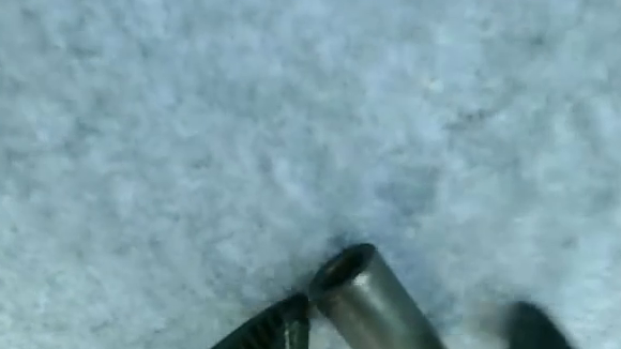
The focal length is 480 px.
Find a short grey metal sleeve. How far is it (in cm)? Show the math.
Pixel: (375, 318)
Endpoints: (351, 347), (413, 301)
Size in pixels = sqrt((413 - 351)^2 + (347 - 301)^2) = 77 px
Actual size: about 1.7 cm
Distance from the camera = focal length * actual size / size in pixels = 480 * 1.7 / 77 = 10.6 cm
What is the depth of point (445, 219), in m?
0.105
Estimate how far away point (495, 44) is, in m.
0.088
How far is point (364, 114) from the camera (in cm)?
9.5
